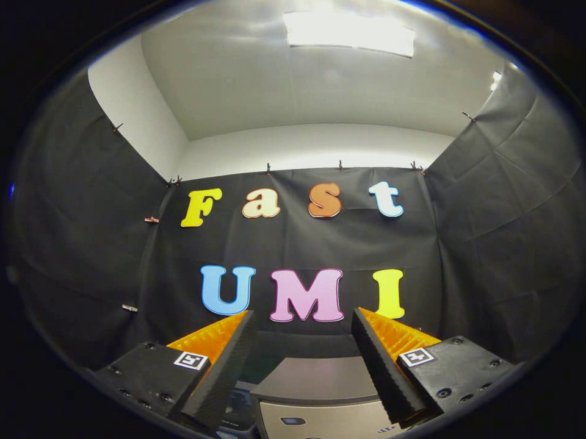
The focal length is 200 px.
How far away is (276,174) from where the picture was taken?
1.252m

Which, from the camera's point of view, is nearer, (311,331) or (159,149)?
(311,331)

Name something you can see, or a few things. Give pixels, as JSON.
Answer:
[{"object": "bright light panel", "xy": [349, 35]}, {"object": "grey washing machine", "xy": [314, 381]}]

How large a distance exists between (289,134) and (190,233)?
164.9 cm

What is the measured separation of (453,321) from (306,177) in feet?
4.171

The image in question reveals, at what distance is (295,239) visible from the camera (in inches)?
40.48

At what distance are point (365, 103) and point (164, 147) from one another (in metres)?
2.338

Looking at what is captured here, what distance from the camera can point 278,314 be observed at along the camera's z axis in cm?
84.8

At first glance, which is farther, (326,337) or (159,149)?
(159,149)

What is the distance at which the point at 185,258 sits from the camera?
3.496ft

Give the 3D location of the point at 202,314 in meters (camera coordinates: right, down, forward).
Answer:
(-0.507, 0.595, 0.905)

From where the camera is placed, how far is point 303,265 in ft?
3.155

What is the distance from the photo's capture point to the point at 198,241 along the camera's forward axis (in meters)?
1.109

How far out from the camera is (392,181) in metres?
1.123

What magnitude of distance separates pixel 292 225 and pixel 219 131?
2.047 m

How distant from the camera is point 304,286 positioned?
906 millimetres

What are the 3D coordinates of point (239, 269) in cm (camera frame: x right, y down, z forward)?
(-28.1, 29.8, 98.7)
